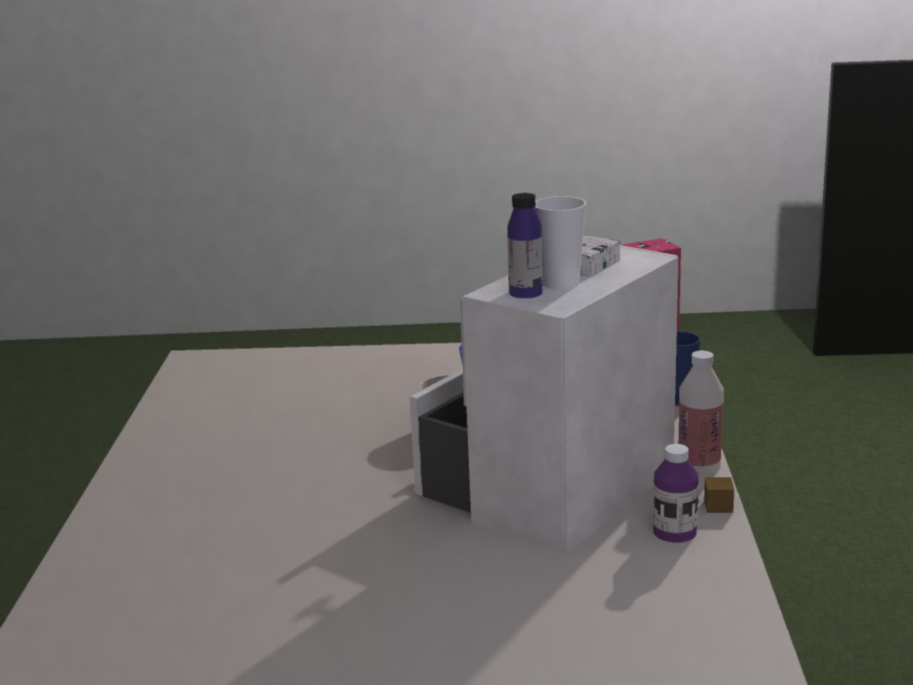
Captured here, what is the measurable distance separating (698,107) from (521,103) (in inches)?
24.36

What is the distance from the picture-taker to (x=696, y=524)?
5.780ft

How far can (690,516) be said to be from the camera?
1.742 m

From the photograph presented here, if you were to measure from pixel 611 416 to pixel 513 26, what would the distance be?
2953 mm

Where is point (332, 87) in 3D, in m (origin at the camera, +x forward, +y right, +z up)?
(4.542, -0.430, 0.881)

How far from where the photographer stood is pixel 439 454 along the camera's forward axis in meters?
1.839

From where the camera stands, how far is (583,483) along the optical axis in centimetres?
173.5

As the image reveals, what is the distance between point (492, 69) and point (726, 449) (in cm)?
158.4

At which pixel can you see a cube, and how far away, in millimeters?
(719, 494), 1810 millimeters

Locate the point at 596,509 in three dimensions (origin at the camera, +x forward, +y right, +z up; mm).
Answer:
(1777, 189, -226)

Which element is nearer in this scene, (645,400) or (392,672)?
(392,672)

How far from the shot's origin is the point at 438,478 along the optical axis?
1856mm

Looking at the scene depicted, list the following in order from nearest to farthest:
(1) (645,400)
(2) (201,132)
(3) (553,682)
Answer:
(3) (553,682) → (1) (645,400) → (2) (201,132)

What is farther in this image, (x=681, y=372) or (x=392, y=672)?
(x=681, y=372)

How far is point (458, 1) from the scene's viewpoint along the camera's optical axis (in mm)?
4437

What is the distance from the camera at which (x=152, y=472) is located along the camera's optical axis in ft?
6.586

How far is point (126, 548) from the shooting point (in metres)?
1.794

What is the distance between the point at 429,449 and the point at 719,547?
0.419 m
